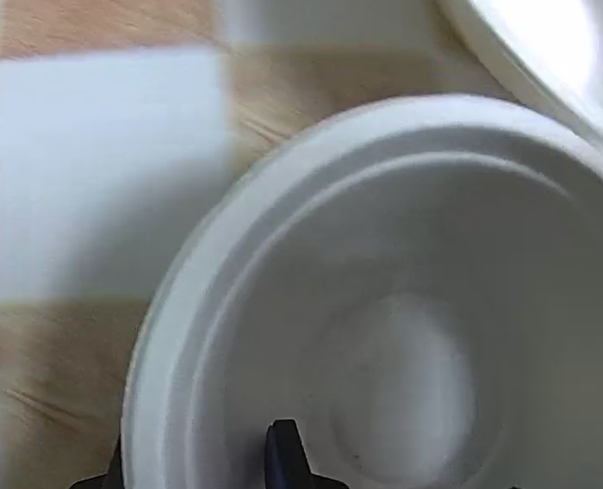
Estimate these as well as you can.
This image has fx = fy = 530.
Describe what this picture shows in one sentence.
A close view of a round white bowl on a checked brown-and-white surface, with part of another white dish in the top right corner and dark gripper tips at the bottom edge.
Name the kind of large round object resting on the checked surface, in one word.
Bowl
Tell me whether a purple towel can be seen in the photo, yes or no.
No, there isn't one.
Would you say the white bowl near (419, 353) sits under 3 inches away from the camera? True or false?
false
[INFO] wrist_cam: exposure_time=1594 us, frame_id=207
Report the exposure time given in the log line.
The exposure time is 1594 us.
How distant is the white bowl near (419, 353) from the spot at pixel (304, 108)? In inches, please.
2.6
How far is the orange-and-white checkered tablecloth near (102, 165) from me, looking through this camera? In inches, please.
4.8
